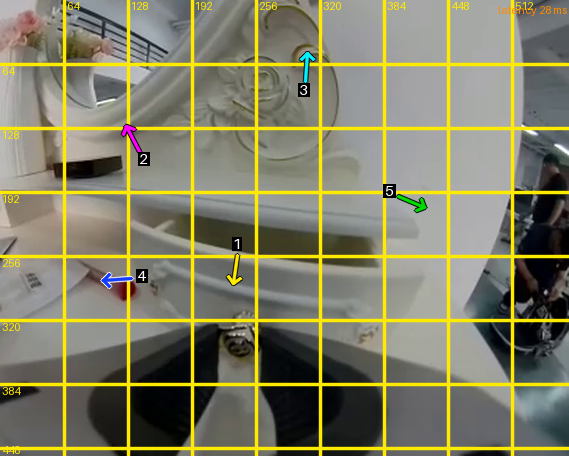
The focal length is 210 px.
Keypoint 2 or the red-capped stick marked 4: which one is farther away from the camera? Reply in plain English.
I'd go with keypoint 2.
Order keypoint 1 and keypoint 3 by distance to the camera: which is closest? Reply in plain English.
Keypoint 1 is closer to the camera.
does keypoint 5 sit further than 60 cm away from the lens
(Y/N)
N
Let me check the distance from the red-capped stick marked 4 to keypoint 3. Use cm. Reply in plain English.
roughly 31 cm
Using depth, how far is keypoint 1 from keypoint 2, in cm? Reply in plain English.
Just about 27 cm.
